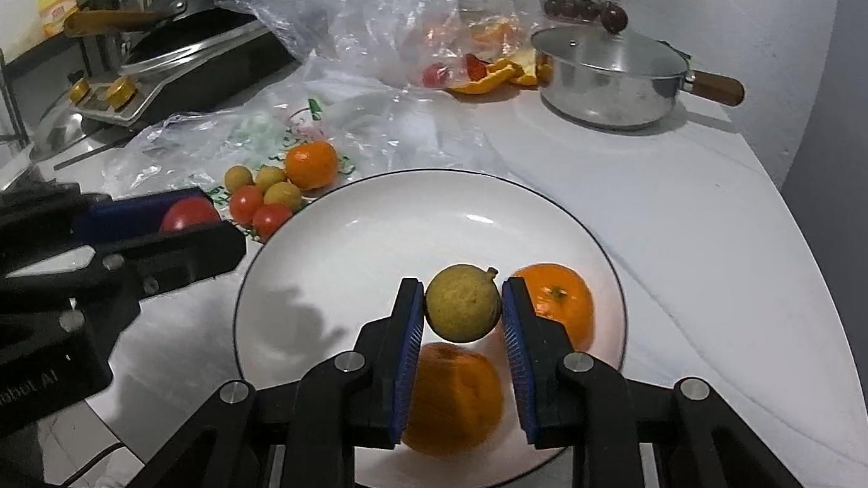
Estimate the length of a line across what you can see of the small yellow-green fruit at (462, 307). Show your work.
Actual size ≈ 2.4 cm
Edges: (462, 264), (462, 343)
Apparent size = 343 - 264 = 79 px
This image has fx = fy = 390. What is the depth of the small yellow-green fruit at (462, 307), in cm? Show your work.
Depth = focal length * actual size / apparent size = 390 * 2.4 / 79 = 11.8 cm
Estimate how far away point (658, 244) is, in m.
0.228
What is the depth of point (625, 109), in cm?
32.4
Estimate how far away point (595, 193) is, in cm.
27.3
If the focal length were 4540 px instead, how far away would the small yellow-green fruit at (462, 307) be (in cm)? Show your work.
Depth = focal length * actual size / apparent size = 4540 * 2.4 / 79 = 137.9 cm
